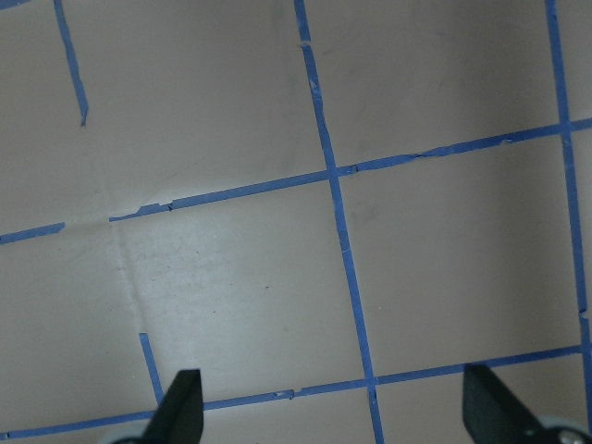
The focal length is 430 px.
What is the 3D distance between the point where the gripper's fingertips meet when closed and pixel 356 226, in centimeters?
31.2

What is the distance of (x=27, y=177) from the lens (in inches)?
18.75

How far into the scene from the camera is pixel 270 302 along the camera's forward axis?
0.484 metres

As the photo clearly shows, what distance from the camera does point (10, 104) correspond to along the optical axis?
1.522ft

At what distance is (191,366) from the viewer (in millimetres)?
503

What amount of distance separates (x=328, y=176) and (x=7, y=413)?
1.610 ft

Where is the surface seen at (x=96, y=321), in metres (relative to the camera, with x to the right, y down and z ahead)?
(-0.234, 0.116, 0.500)

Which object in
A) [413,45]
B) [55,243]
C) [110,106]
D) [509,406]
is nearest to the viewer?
[509,406]

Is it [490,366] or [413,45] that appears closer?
[413,45]

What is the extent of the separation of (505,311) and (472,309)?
0.036m

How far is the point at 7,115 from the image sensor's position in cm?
46.6

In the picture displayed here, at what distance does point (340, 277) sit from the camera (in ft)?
1.553

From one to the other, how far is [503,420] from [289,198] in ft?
1.186

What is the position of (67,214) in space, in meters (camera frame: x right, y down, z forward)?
(-0.257, -0.009, 0.481)

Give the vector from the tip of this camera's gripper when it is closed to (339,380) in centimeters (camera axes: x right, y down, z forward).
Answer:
(3.6, 12.5, 33.4)

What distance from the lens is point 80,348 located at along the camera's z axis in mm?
507

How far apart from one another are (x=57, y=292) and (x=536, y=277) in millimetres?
536

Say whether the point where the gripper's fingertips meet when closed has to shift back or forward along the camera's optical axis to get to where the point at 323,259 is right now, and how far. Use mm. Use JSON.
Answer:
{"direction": "forward", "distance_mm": 311}

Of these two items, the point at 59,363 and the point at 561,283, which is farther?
the point at 59,363

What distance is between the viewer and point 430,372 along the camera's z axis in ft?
1.594

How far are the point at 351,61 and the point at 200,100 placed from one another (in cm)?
16.1

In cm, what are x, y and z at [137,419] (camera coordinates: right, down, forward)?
(-19.4, 23.8, 51.8)

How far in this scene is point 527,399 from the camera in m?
0.484

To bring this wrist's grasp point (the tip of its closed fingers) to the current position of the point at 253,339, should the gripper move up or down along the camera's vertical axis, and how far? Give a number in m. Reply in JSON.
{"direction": "down", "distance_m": 0.077}

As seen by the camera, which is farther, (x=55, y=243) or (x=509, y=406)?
(x=55, y=243)

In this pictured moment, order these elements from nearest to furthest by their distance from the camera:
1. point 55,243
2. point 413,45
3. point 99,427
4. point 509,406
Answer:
point 509,406 → point 413,45 → point 55,243 → point 99,427

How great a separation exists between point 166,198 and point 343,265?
20.7 centimetres
